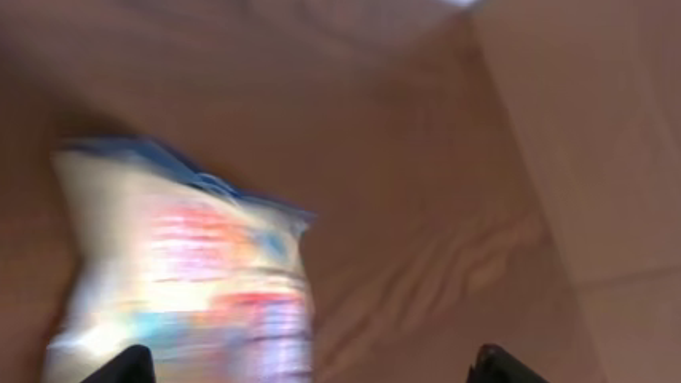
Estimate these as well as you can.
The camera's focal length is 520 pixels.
i need the depth for pixel (x=654, y=179)
In cm, please. A rough figure will do.
about 63 cm

In the actual world, pixel (x=654, y=179) is how far from pixel (x=549, y=270) in cm? A rough figure will do.
about 16 cm

What distance is there between pixel (x=506, y=174) and pixel (x=499, y=48) in cm? A rough figure will do.
about 19 cm

camera to pixel (x=490, y=133) distance pls
In cm, please. A rough figure will do.
about 64 cm

How far from the camera would you say pixel (x=499, y=48) is in cm? A rough figure will do.
about 72 cm

